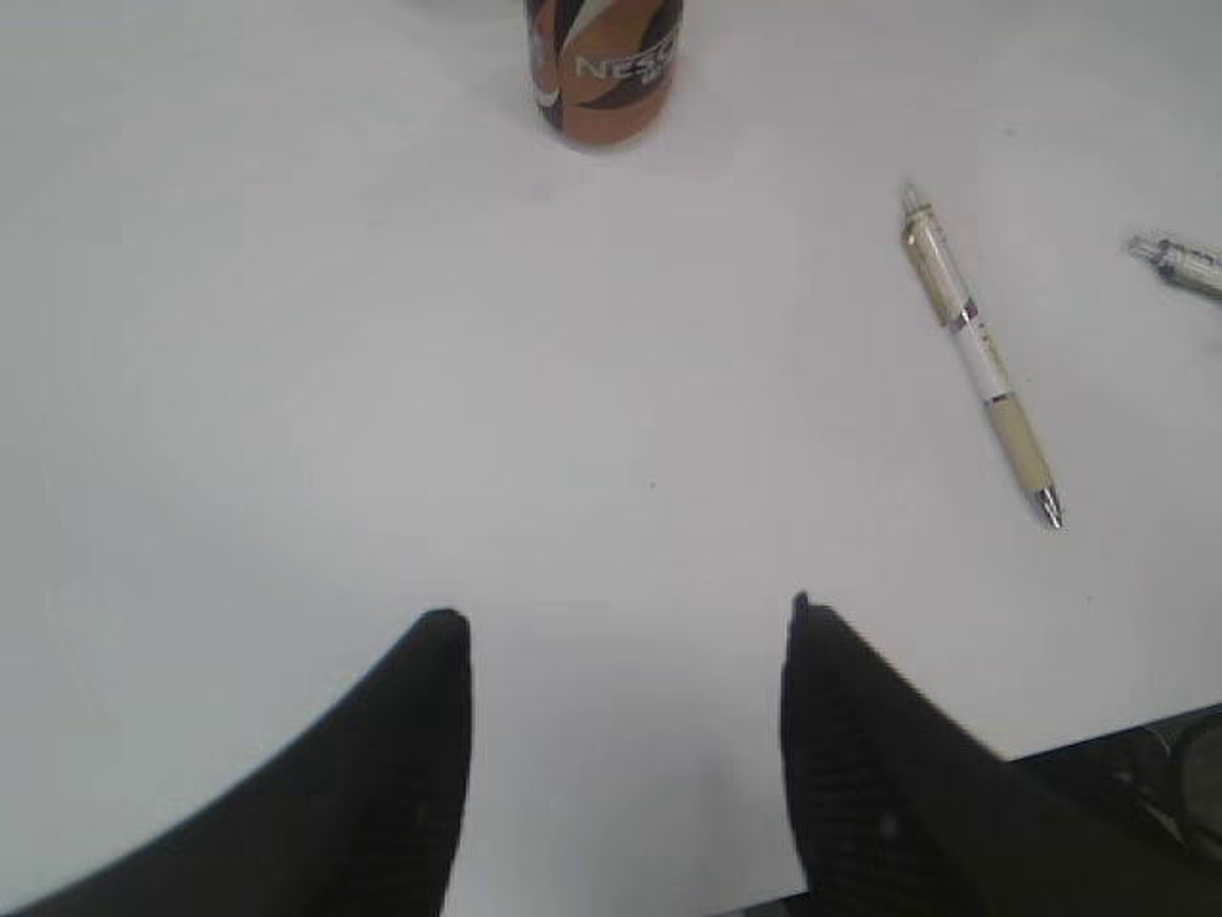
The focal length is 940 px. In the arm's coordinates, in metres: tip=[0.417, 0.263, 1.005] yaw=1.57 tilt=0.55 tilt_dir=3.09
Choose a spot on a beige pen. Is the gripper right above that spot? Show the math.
Beige pen: at (927, 247)
Spot straight below the gripper: (601, 621)
Error right in the picture ≈ 0.130 m
Error up in the picture ≈ 0.149 m
Picture right, in the arm's axes = (cos(yaw), sin(yaw)) = (cos(1.57), sin(1.57)) = (0.001, 1.000)
Picture up, in the arm's axes = (-sin(yaw), cos(yaw)) = (-1.000, 0.001)
Move = error right × picture right + error up × picture up = 0.130 × (0.001, 1.000) + 0.149 × (-1.000, 0.001) = (-0.149, 0.130) m
New position = tip + move = (0.417, 0.263) + (-0.149, 0.130) = (0.268, 0.393) m
Length of the move = √((-0.149)² + 0.130²) = 0.198 m
Lined up (within 0.02 m)? 0.198 ≥ 0.02, so no
